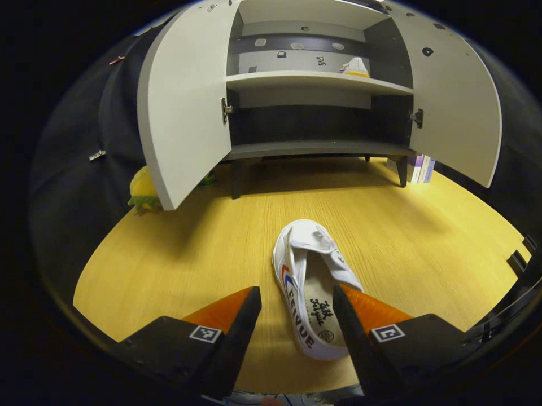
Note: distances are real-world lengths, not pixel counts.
Euclidean pixel (146, 151)–pixel (342, 183) = 17.9 inches.
depth to pixel (342, 183) = 18.1 inches.
distance from camera to pixel (161, 107) = 4.7 inches.
